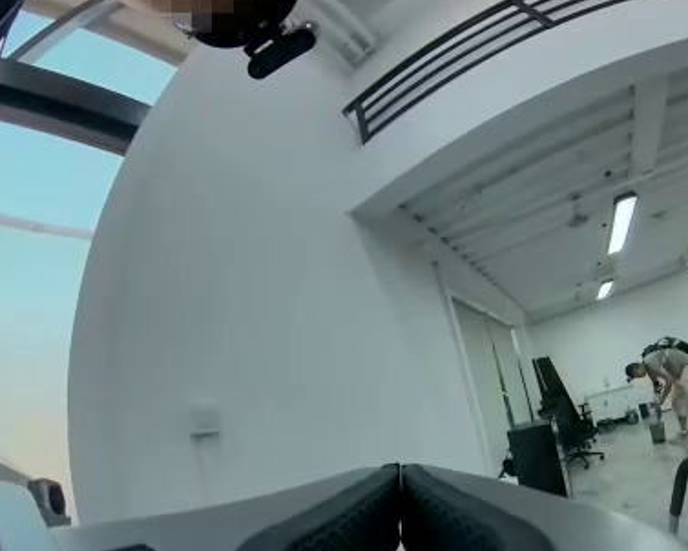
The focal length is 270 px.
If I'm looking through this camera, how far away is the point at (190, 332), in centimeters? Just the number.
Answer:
81.2
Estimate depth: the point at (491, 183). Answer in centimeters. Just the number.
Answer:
190.0
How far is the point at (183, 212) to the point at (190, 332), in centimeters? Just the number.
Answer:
44.4
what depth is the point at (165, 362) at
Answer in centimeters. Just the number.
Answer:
72.0
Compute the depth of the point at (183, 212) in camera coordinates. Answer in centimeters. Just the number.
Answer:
97.5
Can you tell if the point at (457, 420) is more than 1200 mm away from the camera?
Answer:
Yep
